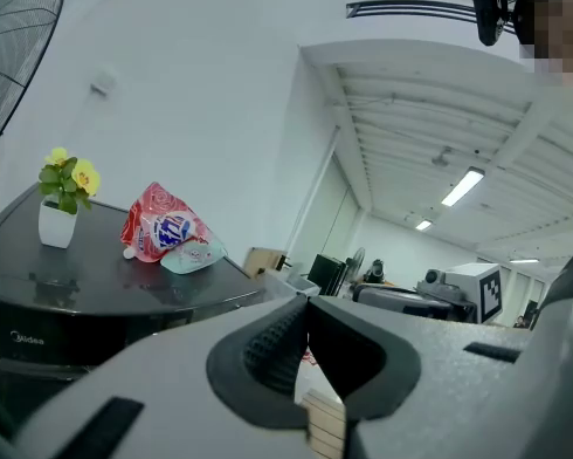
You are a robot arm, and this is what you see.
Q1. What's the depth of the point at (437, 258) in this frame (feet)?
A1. 13.7 feet

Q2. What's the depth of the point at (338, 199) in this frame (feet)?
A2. 11.2 feet

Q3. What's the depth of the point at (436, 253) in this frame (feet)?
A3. 13.8 feet

